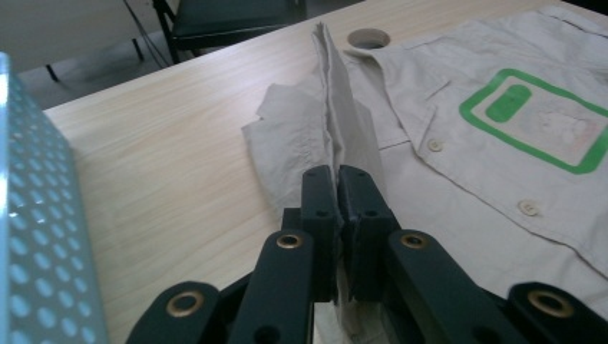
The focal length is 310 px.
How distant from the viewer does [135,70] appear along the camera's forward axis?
1.603 m

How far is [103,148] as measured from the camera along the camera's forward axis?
10.89 inches

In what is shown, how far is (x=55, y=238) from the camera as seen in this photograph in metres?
0.172

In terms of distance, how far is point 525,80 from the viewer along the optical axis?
29.0cm

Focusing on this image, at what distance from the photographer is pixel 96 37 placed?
120.1cm

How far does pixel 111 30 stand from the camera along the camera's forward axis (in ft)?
3.902

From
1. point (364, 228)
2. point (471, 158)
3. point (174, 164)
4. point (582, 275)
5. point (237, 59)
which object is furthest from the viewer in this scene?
point (237, 59)

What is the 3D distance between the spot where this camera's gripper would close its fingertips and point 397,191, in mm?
119

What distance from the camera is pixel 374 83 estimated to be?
0.958ft

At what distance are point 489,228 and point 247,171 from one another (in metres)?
0.175

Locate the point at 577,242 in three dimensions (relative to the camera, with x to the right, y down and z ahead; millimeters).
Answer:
(165, 43, 187)

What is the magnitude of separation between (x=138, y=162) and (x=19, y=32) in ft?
4.474

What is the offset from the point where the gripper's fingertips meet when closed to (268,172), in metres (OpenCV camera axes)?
(-0.036, -0.007, 0.118)

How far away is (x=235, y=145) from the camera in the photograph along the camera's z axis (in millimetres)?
266

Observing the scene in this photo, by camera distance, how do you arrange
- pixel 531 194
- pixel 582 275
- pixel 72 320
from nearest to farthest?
pixel 72 320, pixel 582 275, pixel 531 194

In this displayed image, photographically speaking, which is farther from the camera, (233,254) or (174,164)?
(174,164)

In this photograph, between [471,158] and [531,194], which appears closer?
[531,194]

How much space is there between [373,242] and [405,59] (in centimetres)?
27.0

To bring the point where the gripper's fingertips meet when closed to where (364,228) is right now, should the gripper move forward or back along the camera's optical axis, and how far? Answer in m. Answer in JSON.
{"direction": "back", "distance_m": 0.033}

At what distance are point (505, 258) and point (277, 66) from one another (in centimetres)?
27.0

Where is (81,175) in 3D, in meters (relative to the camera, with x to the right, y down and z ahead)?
(-0.187, 0.003, 0.258)

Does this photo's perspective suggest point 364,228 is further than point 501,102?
No

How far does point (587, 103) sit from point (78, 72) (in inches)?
80.31

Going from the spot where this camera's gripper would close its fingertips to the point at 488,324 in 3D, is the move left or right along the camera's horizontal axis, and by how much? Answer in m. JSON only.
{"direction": "right", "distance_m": 0.020}

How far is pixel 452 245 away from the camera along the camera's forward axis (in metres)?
0.193

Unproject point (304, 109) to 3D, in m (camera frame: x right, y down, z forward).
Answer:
(0.000, -0.051, 0.256)

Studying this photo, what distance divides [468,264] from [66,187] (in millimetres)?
276
